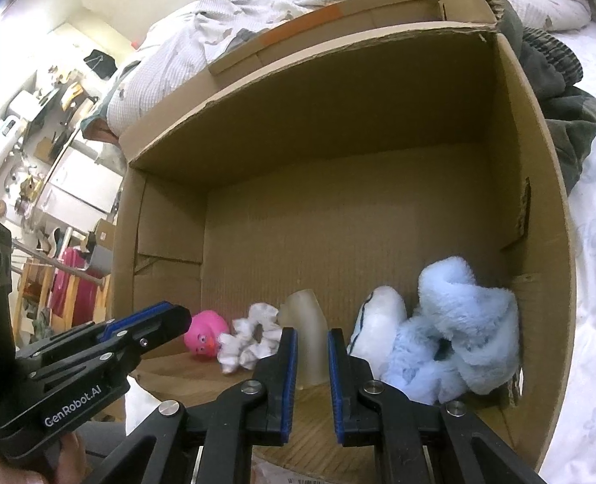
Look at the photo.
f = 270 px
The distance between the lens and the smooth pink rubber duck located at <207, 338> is 21 cm.
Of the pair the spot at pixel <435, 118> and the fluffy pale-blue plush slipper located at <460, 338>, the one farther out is the spot at pixel <435, 118>.
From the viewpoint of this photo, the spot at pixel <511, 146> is 9 cm away.
